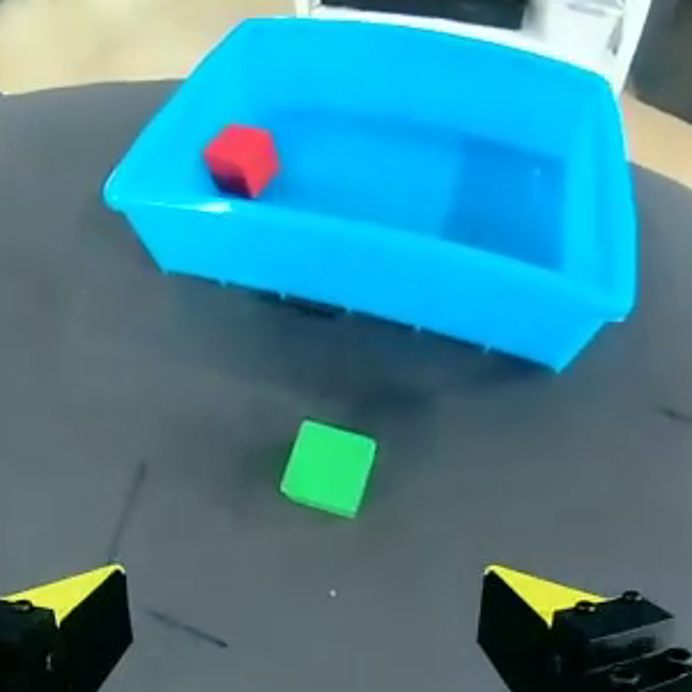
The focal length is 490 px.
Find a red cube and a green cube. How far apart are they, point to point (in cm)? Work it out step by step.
Red cube: at (242, 159), depth ≈ 23.7 cm
Green cube: at (329, 467), depth ≈ 18.6 cm
Offset in the image plane ≈ 16.4 cm
Depth offset = 23.7 − 18.6 = 5.1 cm
Distance = √(offset in the image plane² + depth offset²) = √(16.4² + 5.1²) = 17.2 cm
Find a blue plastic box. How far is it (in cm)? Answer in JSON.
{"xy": [451, 191], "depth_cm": 25.4}
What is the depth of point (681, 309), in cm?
22.0
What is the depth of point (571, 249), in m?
0.221
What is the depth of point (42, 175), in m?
0.299
